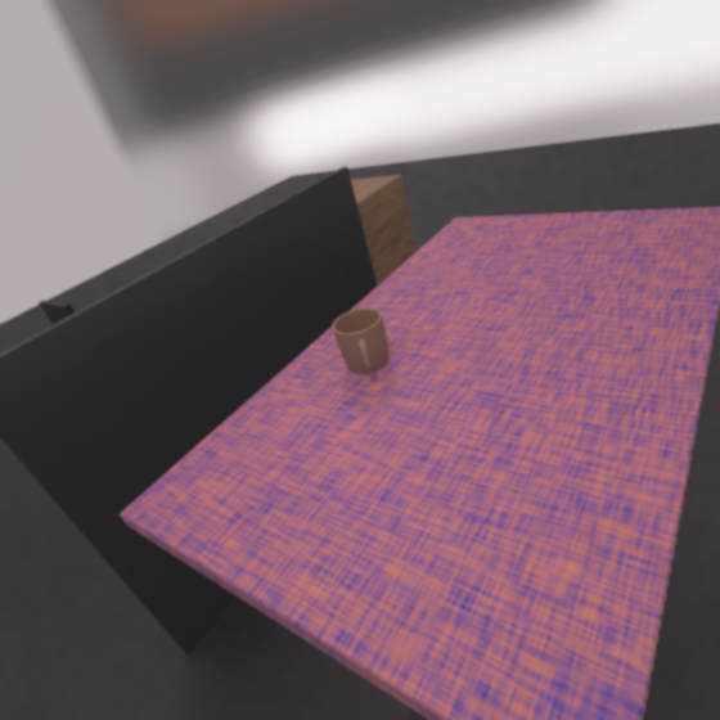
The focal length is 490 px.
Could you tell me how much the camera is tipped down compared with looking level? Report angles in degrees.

Approximately 31°

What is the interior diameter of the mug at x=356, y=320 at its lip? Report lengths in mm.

Approximately 76 millimetres

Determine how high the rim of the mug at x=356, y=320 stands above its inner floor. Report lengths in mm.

Approximately 77 millimetres

